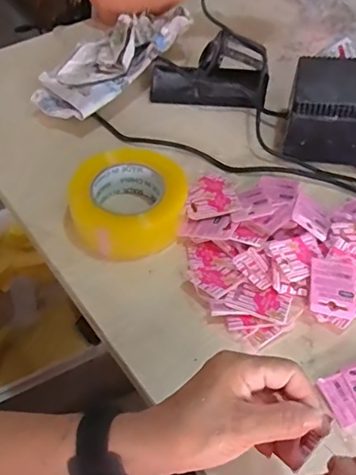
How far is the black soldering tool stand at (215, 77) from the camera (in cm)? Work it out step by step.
Endpoints: (152, 70), (269, 77)
Physical span ≈ 16.2 cm
Apparent span = √((269 − 152)² + (77 − 70)²) = 117 px
Focal length ≈ 470 px
Depth = focal length × physical span ÷ apparent span = 470 × 16.2 ÷ 117 = 65.1 cm
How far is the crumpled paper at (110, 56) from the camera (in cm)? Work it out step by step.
Endpoints: (44, 114), (180, 6)
Physical span ≈ 25.2 cm
Apparent span = √((180 − 44)² + (114 − 6)²) = 174 px
Depth = focal length × physical span ÷ apparent span = 470 × 25.2 ÷ 174 = 68.1 cm
